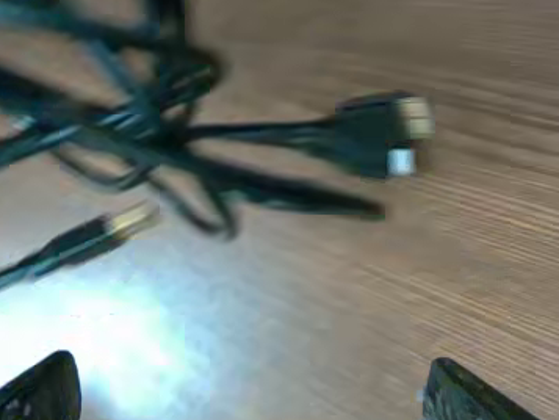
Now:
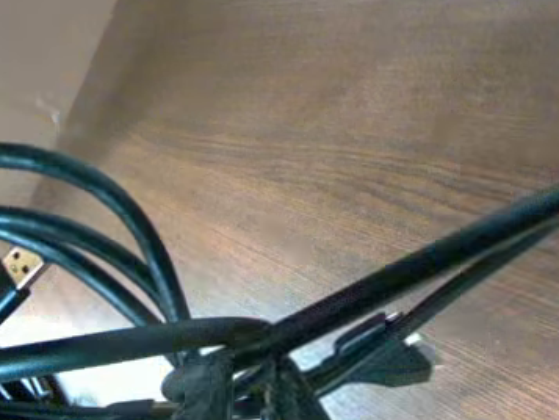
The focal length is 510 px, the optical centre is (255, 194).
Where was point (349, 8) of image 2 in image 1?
out of view
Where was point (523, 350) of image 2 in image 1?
[502, 283]
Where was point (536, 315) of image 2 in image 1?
[516, 243]
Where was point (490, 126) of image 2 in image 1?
[450, 18]
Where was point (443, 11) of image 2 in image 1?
out of view
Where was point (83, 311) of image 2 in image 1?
out of view
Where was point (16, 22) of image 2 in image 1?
out of view
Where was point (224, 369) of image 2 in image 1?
on the gripper
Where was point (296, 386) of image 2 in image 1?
on the gripper
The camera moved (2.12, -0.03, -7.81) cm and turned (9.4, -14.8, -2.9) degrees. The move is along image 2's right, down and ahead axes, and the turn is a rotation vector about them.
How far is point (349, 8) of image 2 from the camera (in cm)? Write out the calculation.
Match in image 1: out of view, so can't triangulate
Estimated depth ≈ 45.3 cm
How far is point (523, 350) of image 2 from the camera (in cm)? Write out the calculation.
Match in image 1: (502, 283)
Lens distortion: small
Corrected for the turn = (502, 283) rotated by (-9.4, 14.8, 2.9) degrees = (704, 419)
Parallax in x = 704 - 523 = 181 px
Pixels from centre = 704 - 255 = 449 px
Depth = (focal length * move right - pixels from centre * move ahead) / parallax = (510 * 2.12 - 449 * (-7.81)) / 181 = (1081.2 - (-3506.69)) / 181 = 4587.89 / 181 = 25.3 cm
